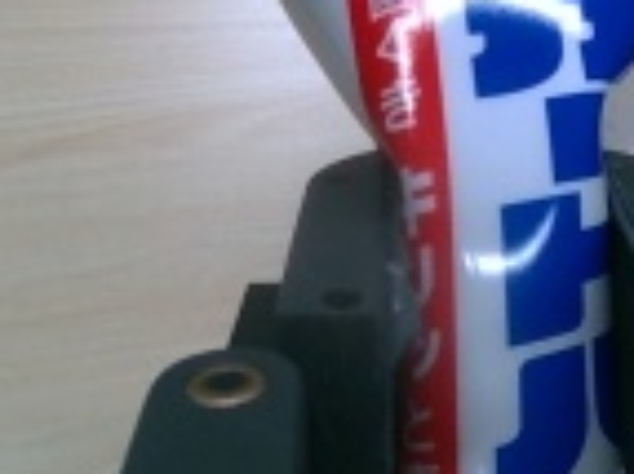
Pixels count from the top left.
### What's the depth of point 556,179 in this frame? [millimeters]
Around 87mm.

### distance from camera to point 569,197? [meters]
Depth: 0.087m.

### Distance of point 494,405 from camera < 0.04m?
no

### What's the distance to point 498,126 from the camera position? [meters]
The camera is 0.086m from point 498,126.

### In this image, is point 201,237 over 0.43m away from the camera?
no

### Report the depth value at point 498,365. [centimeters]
About 8.4cm.

